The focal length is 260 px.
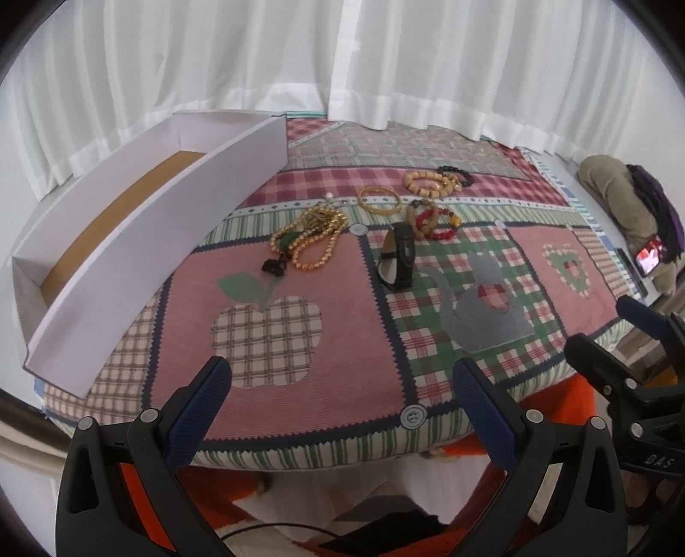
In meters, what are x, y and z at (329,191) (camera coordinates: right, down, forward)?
(-0.017, -0.142, 0.390)

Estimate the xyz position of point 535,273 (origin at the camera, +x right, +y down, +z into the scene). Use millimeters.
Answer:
(293, -15, 318)

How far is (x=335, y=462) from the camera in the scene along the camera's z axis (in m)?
0.189

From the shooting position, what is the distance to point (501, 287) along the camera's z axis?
0.299 metres

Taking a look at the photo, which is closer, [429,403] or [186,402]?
[186,402]

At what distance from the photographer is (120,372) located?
0.201m

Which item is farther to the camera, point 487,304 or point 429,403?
point 487,304

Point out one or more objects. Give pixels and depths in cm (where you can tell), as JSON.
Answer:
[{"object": "gold bead necklace", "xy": [308, 239]}, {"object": "red bead bracelet", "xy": [436, 220]}, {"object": "long white box", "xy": [128, 239], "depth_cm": 20.0}, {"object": "tan bead bracelet", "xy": [423, 184]}, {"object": "patchwork cloth", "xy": [299, 342], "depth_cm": 24.2}, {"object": "black watch", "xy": [397, 256]}]

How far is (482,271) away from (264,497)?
818mm

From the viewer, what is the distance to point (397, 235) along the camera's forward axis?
0.818ft

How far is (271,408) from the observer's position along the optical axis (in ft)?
0.660

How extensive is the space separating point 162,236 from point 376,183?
33.0cm

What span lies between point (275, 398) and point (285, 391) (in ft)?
0.035

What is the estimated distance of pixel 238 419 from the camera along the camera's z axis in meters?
0.192

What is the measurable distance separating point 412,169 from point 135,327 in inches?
19.88

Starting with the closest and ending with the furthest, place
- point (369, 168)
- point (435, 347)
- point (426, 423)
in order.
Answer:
1. point (426, 423)
2. point (435, 347)
3. point (369, 168)

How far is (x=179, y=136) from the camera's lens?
45.2cm

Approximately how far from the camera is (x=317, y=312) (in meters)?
0.264
